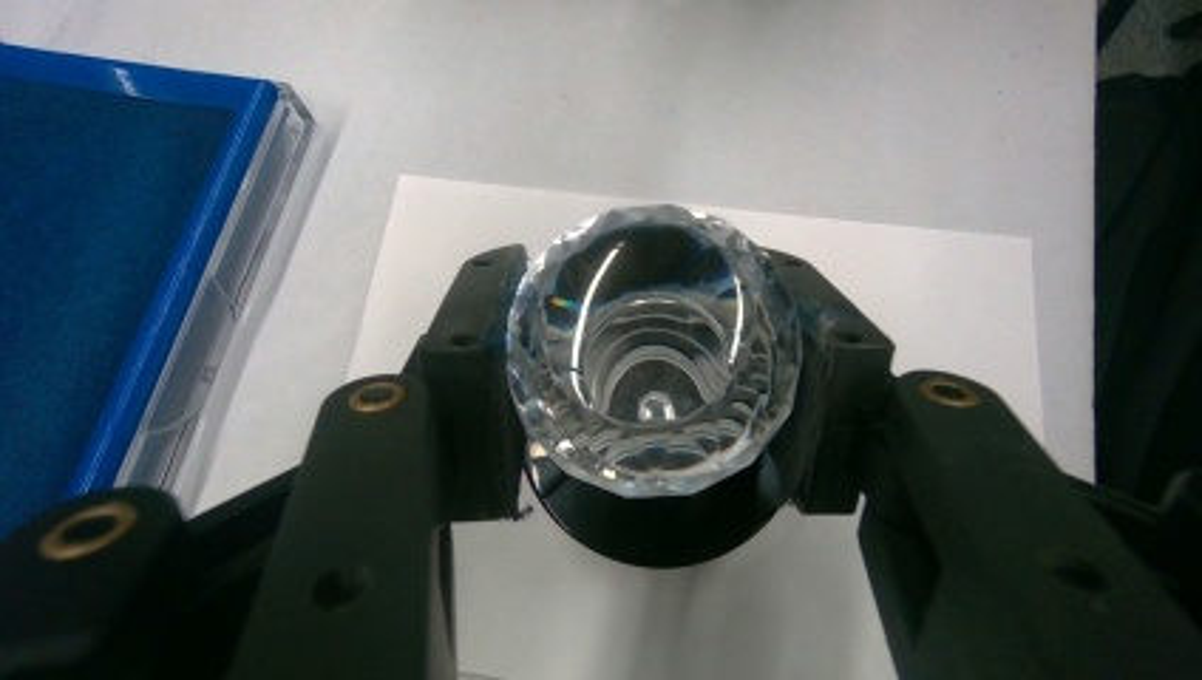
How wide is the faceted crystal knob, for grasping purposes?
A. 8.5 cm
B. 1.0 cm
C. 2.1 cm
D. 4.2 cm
D

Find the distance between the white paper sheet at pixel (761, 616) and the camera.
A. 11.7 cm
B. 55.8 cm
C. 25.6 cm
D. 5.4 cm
A

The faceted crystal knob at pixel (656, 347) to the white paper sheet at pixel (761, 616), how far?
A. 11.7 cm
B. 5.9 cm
B

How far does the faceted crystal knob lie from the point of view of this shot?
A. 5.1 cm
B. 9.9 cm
B

